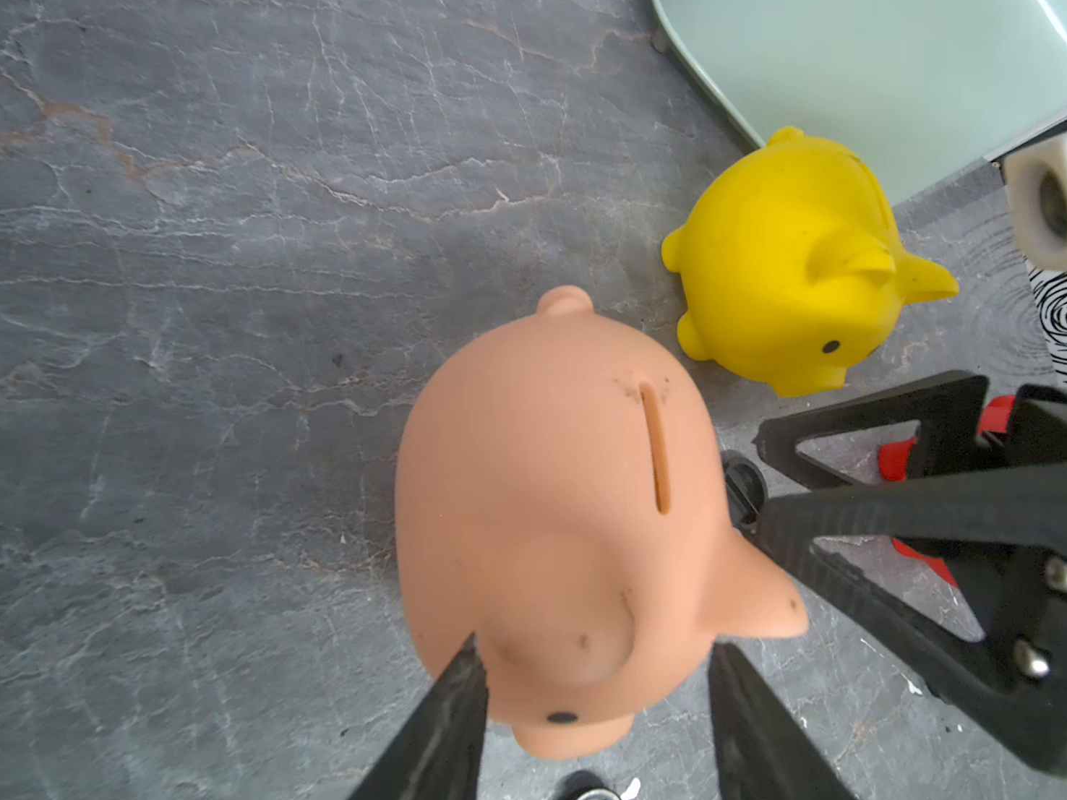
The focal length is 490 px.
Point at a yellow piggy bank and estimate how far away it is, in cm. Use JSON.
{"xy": [790, 259], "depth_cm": 21.0}
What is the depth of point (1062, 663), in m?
0.10
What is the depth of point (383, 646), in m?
0.17
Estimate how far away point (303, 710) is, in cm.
15.5
